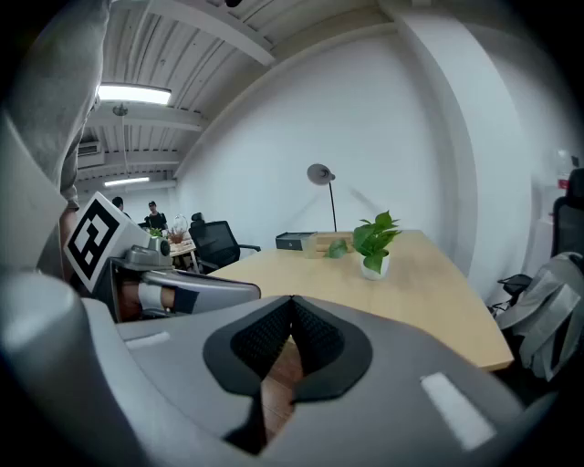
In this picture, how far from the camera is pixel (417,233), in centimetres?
71.5cm
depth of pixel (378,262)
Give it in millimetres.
331mm
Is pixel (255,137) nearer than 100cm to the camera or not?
no
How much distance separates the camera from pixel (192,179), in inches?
101.6in
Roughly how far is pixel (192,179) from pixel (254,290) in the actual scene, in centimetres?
353.0cm
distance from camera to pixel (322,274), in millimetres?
494mm
